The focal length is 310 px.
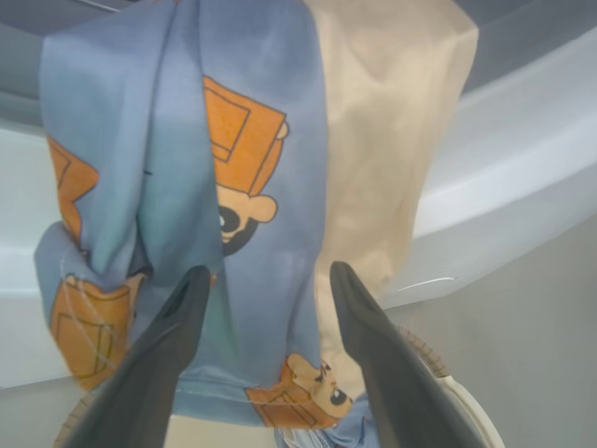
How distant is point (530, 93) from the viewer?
0.444 ft

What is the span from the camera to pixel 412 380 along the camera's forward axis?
6.3 centimetres

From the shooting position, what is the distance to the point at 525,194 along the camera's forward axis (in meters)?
0.176

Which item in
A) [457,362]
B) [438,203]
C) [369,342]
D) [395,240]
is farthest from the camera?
[457,362]

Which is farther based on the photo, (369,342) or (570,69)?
(570,69)

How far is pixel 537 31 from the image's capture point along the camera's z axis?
4.18 inches

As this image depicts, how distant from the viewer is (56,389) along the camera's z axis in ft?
0.944

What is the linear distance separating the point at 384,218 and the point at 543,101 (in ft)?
0.338

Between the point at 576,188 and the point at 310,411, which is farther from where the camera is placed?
the point at 576,188

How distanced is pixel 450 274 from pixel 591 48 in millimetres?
265

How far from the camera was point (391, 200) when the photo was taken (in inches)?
4.09

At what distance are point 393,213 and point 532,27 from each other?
0.262 ft

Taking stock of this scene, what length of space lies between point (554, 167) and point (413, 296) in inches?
10.08

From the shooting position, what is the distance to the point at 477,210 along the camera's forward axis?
0.175 meters

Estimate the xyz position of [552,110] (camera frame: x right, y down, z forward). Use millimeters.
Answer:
(120, -54, 146)

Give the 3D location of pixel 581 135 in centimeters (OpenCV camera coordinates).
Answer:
(14.0, -4.4, 15.4)

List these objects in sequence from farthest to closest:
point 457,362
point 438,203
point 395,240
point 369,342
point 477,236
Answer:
point 457,362
point 477,236
point 438,203
point 395,240
point 369,342

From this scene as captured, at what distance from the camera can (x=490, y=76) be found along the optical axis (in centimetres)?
12.0

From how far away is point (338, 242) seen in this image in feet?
0.349

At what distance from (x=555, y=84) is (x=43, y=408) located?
0.458m

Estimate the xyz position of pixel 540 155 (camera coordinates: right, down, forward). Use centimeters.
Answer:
(12.5, -3.6, 16.2)

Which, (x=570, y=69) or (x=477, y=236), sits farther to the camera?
(x=477, y=236)

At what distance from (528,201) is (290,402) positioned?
7.52 inches
